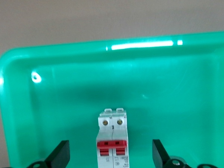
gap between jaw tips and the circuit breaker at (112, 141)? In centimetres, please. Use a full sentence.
The Euclidean distance from the gripper fingertips to the circuit breaker at (112, 141) is 0.9 cm.
